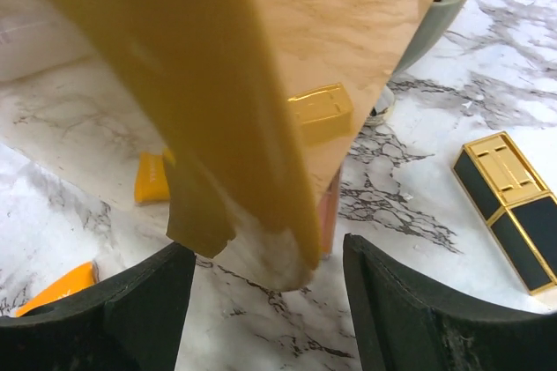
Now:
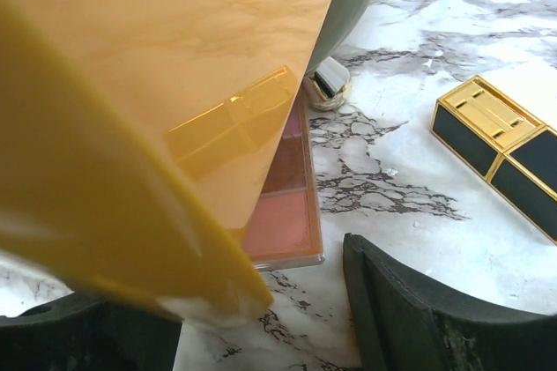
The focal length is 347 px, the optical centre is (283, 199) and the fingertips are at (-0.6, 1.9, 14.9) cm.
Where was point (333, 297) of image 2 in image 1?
[331, 289]
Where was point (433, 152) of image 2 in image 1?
[448, 187]
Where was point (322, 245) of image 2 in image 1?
[331, 245]
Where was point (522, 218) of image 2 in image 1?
[507, 264]
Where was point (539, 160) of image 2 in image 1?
[534, 221]
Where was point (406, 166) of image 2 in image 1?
[422, 194]
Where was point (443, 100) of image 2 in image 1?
[468, 147]
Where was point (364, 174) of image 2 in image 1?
[383, 192]
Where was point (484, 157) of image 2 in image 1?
[489, 205]
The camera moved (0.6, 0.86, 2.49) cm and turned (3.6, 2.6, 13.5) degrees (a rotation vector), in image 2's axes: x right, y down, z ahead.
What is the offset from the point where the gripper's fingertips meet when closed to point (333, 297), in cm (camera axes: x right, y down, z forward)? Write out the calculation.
In image 1: (331, 289)
Lens distortion: small
Without the rotation = (331, 289) rotated by (-3.6, -2.6, -13.5) degrees = (338, 300)
Parallax in x = 338 - 333 = 5 px, too small to triangulate
Depth ≈ 14.5 cm
Right of the camera = (x - centre x) · depth / focal length = (333 - 283) · 14.5 / 347 = 2.1 cm
Down from the camera = (y - centre y) · depth / focal length = (297 - 199) · 14.5 / 347 = 4.1 cm
Offset = (right, down, depth) - fingertips = (2.1, 4.1, 14.5) - (-0.6, 1.9, 14.9) = (2.7, 2.2, -0.4) cm
Would the fingertips close on that exact spot? maybe
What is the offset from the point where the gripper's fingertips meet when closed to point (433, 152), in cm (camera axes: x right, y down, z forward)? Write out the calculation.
In image 1: (448, 187)
Lens distortion: small
Without the rotation = (448, 187) rotated by (-3.6, -2.6, -13.5) degrees = (424, 173)
Parallax in y = 173 - 152 = 21 px
Pixels from centre = 173 - 199 = -26 px
Depth = (focal length · move down - pixels from centre · move ahead) / parallax = (347 · 0.86 - (-26) · 2.49) / 21 = (298.42 - (-64.74)) / 21 = 363.16 / 21 = 17.3 cm
Right of the camera = (x - centre x) · depth / focal length = (433 - 283) · 17.3 / 347 = 7.5 cm
Down from the camera = (y - centre y) · depth / focal length = (152 - 199) · 17.3 / 347 = -2.3 cm
Offset = (right, down, depth) - fingertips = (7.5, -2.3, 17.3) - (-0.6, 1.9, 14.9) = (8.1, -4.2, 2.4) cm
Would the fingertips close on that exact spot? no
